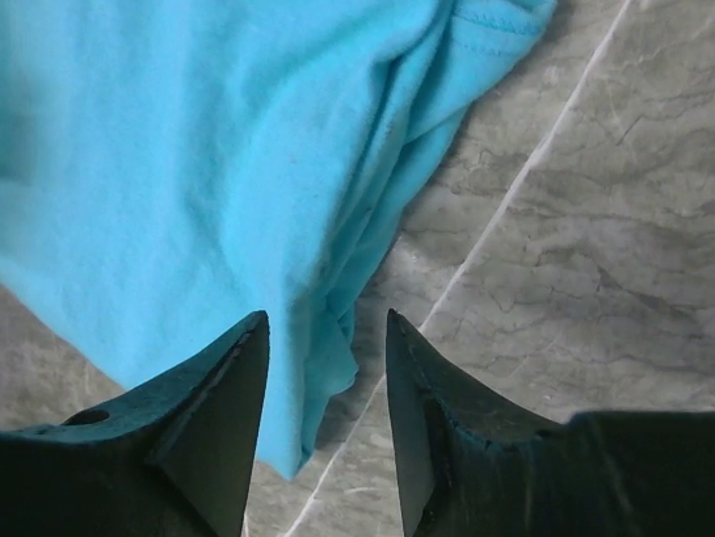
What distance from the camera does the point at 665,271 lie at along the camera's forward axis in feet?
0.48

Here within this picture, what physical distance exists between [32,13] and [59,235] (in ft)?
0.30

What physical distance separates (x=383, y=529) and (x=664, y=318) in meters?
0.15

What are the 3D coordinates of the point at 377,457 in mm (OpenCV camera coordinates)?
(8, 81, 221)

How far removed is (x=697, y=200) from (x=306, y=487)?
202mm

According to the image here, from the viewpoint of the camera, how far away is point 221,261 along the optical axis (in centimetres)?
19.4

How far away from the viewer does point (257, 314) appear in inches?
5.56

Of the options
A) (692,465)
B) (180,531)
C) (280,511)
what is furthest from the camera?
(280,511)

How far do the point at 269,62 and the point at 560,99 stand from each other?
88 millimetres

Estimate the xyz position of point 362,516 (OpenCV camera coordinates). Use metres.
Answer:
(0.002, 0.114, 0.237)

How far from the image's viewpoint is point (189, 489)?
76 millimetres

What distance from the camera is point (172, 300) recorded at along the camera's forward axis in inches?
8.13

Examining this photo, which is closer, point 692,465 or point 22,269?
point 692,465

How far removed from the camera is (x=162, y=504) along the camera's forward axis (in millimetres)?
65

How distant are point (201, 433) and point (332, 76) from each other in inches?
4.26

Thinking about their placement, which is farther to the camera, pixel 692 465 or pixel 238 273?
pixel 238 273

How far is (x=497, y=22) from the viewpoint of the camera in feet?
0.43

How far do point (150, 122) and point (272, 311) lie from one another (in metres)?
0.09

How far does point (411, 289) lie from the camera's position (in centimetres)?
18.7

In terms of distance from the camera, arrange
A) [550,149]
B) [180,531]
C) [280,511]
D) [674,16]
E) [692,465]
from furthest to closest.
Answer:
[280,511]
[550,149]
[674,16]
[180,531]
[692,465]

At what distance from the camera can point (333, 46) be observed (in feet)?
0.49

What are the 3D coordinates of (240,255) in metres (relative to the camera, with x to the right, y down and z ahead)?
(-0.042, -0.005, 0.186)

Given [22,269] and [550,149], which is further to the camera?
[22,269]
